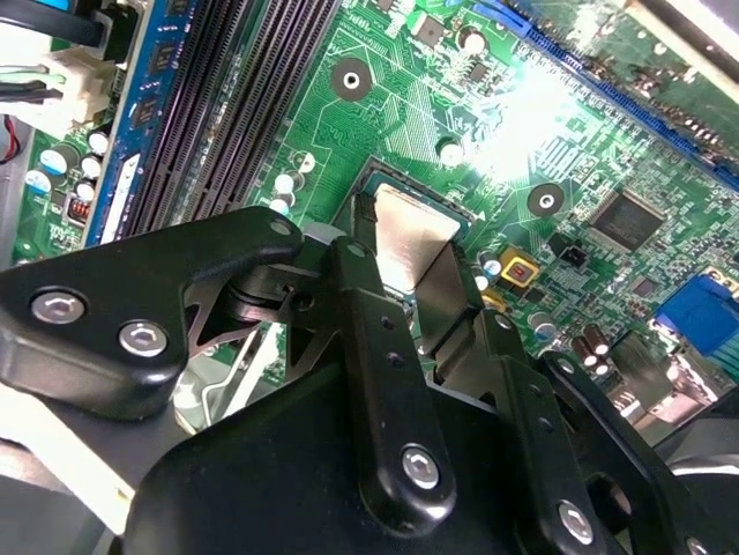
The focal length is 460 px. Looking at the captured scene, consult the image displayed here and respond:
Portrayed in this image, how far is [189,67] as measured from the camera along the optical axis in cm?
12.9

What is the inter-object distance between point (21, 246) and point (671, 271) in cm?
24.0

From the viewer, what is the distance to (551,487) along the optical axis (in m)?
0.071

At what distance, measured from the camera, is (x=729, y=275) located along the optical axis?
167 millimetres

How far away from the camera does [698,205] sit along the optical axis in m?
0.154

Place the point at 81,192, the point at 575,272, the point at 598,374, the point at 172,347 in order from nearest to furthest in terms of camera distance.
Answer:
the point at 172,347 < the point at 81,192 < the point at 575,272 < the point at 598,374

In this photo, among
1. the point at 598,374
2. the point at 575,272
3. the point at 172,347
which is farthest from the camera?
the point at 598,374

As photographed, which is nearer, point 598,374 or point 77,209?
point 77,209

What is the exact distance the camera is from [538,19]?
0.107 meters

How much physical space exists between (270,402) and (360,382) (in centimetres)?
1.4

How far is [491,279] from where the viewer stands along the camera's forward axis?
16.5 cm

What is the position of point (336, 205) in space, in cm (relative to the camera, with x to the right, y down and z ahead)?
(-1.1, -2.3, 15.6)

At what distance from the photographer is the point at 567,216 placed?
6.19 inches

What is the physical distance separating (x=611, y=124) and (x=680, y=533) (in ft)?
0.369

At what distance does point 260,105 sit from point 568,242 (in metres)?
0.114

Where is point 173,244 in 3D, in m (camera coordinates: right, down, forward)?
(-0.036, -0.005, 0.085)

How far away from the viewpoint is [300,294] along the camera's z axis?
0.353 ft

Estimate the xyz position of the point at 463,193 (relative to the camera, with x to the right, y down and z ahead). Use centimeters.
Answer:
(3.2, -2.7, 15.4)

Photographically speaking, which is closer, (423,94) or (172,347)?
(172,347)

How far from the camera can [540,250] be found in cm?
16.4

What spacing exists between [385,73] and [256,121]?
0.042 meters

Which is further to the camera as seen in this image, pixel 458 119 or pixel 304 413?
pixel 458 119

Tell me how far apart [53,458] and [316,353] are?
0.047m
